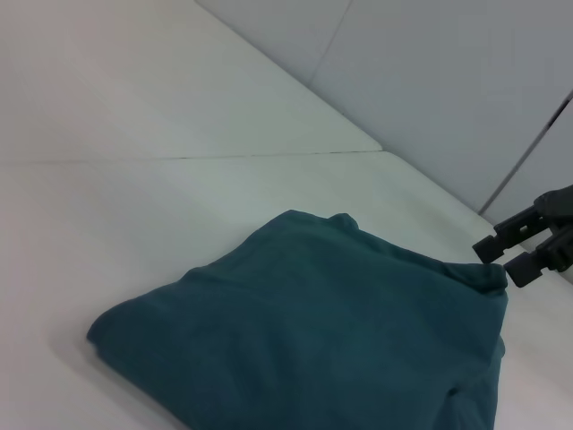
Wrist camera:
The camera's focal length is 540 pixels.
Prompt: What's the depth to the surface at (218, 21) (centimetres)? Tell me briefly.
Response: Measured from the camera, the surface at (218, 21) is 108 cm away.

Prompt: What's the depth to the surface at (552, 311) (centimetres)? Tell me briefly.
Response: The estimated depth of the surface at (552, 311) from the camera is 65 cm.

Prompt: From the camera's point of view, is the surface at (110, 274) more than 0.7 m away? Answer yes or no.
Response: No.

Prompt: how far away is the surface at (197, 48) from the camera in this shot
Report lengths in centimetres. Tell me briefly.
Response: The surface at (197, 48) sits 87 cm from the camera.

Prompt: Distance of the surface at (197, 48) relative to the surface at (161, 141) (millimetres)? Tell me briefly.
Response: Taking depth into account, the surface at (161, 141) and the surface at (197, 48) are 375 mm apart.

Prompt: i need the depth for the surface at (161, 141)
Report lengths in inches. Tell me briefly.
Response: The surface at (161, 141) lies at roughly 21 in from the camera.

